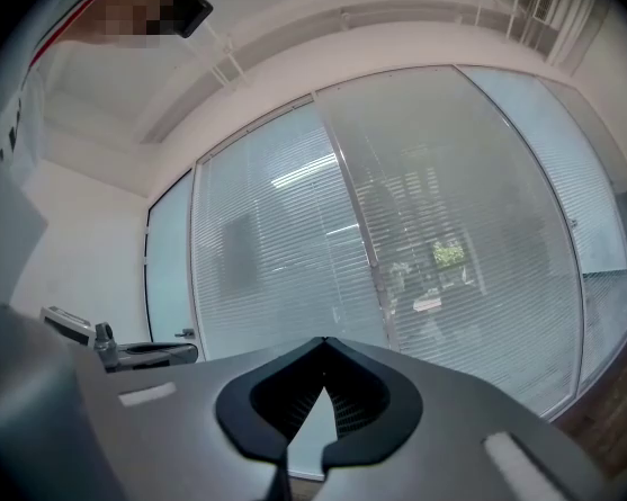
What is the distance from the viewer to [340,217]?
0.667m

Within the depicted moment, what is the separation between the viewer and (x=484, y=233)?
0.442 m

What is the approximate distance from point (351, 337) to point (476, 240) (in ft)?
1.916

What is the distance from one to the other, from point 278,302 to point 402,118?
3.348 ft

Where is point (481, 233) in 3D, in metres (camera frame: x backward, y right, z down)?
(-0.447, 0.600, -0.072)

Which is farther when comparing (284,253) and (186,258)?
(186,258)

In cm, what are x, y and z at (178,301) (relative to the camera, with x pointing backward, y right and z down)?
(-98.3, -93.3, 33.0)

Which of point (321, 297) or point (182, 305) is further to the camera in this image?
point (182, 305)

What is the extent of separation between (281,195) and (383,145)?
1.678 feet

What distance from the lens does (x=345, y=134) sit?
0.726 meters

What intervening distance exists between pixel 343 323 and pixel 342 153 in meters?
0.725

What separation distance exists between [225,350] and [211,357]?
15.9 cm

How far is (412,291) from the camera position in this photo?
517 mm

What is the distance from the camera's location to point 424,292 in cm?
50.0

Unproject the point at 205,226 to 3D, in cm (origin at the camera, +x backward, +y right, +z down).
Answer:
(-96.7, -66.7, -15.1)

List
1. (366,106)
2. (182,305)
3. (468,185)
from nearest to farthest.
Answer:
(468,185)
(366,106)
(182,305)

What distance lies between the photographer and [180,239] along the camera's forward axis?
1062 mm

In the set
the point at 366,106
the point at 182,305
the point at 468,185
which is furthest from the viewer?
the point at 182,305

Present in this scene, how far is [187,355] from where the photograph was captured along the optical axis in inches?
6.83

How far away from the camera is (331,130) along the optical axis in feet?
2.494

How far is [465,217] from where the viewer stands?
1.572 feet

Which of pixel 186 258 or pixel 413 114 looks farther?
pixel 186 258

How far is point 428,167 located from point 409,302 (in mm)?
537
